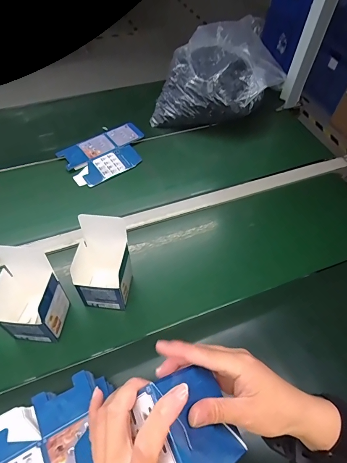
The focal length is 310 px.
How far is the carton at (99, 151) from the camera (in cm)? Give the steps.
Endpoints: (66, 169), (144, 136)
Physical span: about 22.9 cm
Span in the image = sqrt((144 - 66)^2 + (169 - 136)^2) = 85 px
Depth = focal length * physical span / span in the image = 310 * 22.9 / 85 = 83.5 cm
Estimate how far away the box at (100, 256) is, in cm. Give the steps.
Endpoints: (102, 215), (102, 308)
Physical span: about 16.9 cm
Span in the image = 308 - 215 = 93 px
Depth = focal length * physical span / span in the image = 310 * 16.9 / 93 = 56.3 cm
